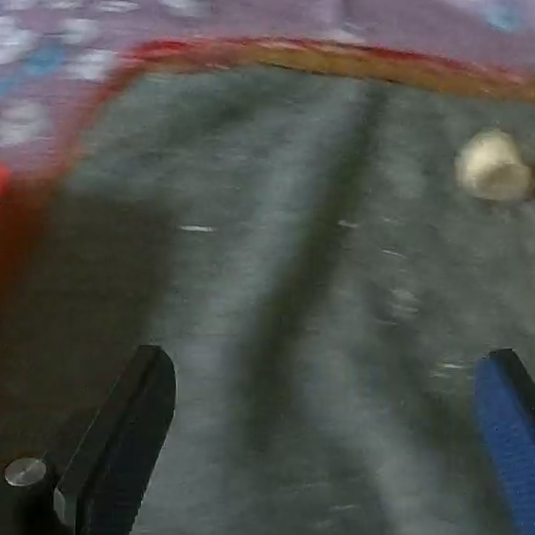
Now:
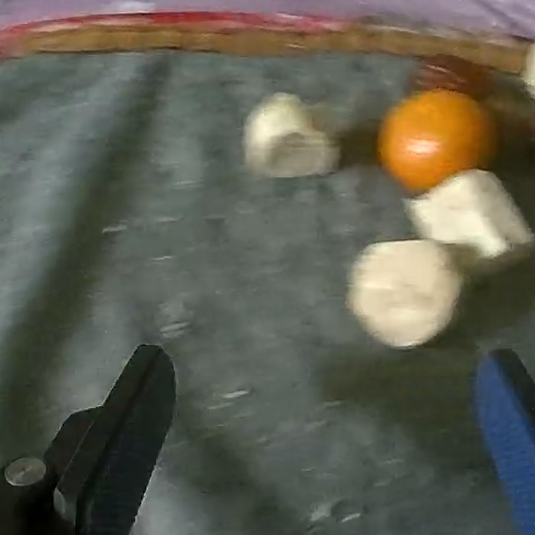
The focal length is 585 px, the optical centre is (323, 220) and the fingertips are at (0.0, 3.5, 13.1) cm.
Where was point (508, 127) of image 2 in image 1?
out of view
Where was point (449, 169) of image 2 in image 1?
out of view
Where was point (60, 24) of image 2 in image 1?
[283, 42]
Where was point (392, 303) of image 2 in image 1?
out of view
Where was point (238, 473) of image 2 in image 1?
[458, 429]
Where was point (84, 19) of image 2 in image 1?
[305, 42]
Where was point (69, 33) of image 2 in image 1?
[293, 52]
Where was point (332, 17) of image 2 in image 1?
[514, 71]
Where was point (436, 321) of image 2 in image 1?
out of view
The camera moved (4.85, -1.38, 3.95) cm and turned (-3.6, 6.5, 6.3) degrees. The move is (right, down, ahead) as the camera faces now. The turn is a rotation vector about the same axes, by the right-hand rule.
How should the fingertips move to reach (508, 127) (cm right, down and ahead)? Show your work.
Match in image 1: out of view, so can't triangulate
Depth: about 18.6 cm
Right of the camera: about 6.2 cm
Down from the camera: about -3.1 cm
From the fingertips = (right, down, depth) - fingertips = (6.2, -3.1, 18.6) - (0.0, 3.5, 13.1) = (6.2, -6.6, 5.5) cm
Is that point where the fingertips would close? no
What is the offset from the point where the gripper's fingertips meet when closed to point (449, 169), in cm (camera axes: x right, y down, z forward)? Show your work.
Match in image 1: out of view, so can't triangulate
Depth: about 17.2 cm
Right of the camera = (x - centre x) * depth / focal length = (449 - 323) * 17.2 / 585 = 3.7 cm
Down from the camera = (y - centre y) * depth / focal length = (169 - 220) * 17.2 / 585 = -1.5 cm
From the fingertips = (right, down, depth) - fingertips = (3.7, -1.5, 17.2) - (0.0, 3.5, 13.1) = (3.7, -5.0, 4.1) cm
Is that point where the fingertips would close? no
